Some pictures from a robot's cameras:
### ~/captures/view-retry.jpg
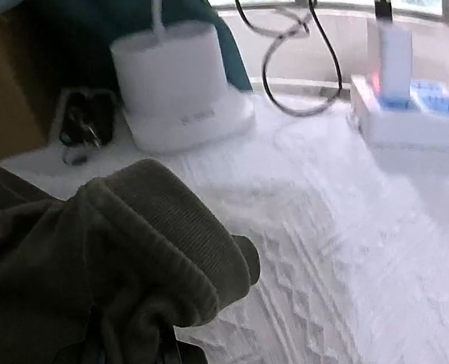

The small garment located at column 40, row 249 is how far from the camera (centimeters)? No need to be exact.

About 12 centimeters.

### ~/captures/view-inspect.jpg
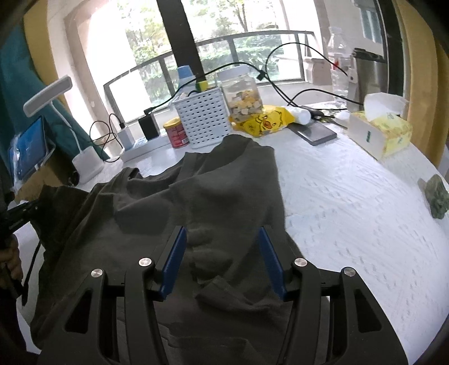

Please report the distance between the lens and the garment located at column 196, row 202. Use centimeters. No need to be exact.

About 22 centimeters.

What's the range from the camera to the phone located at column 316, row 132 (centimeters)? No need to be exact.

About 28 centimeters.

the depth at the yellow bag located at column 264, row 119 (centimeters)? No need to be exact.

About 30 centimeters.

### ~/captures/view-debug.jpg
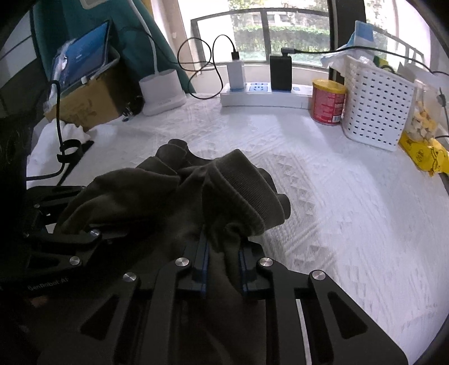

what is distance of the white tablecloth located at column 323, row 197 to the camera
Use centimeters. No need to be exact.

About 14 centimeters.

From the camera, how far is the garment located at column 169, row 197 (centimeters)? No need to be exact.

About 12 centimeters.

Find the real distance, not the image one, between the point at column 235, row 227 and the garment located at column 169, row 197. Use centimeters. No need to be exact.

About 6 centimeters.

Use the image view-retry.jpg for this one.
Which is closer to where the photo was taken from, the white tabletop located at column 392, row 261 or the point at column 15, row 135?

The white tabletop located at column 392, row 261.

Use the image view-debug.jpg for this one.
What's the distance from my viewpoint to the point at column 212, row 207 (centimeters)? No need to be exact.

About 10 centimeters.

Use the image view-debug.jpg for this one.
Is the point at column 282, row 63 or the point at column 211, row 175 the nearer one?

The point at column 211, row 175.

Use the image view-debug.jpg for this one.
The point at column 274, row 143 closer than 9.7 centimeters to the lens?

No.

